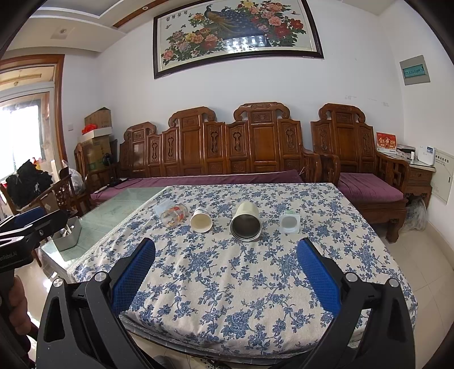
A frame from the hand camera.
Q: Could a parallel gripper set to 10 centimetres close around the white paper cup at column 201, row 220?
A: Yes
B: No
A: A
